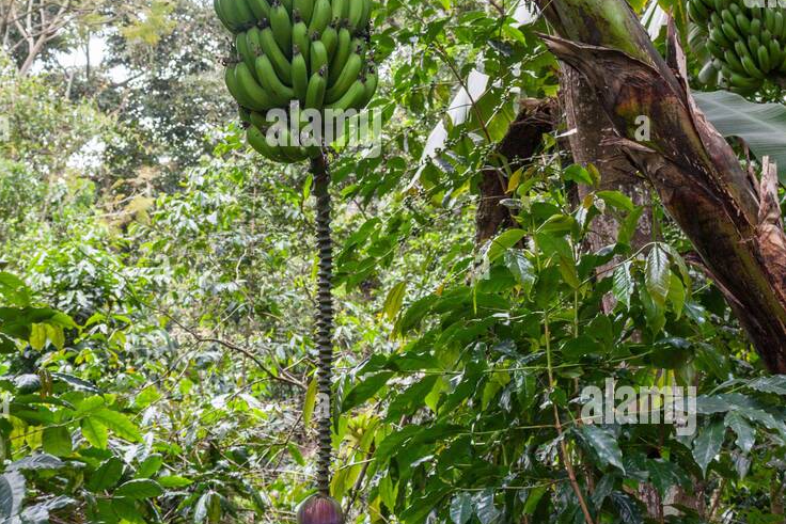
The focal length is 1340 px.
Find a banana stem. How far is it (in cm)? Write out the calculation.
Pixel: (324, 322)
Edge pixels: (324, 156), (326, 491)
Apparent span = √((326 − 324)² + (491 − 156)²) = 335 px
True span ≈ 71.3 cm
Depth = focal length × true span / apparent span = 1340 × 71.3 / 335 = 285.2 cm
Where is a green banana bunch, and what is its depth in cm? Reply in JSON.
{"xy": [298, 3], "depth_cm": 303.8}
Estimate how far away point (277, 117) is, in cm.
305.7
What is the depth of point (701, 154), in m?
3.42
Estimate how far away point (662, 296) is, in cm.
326.9
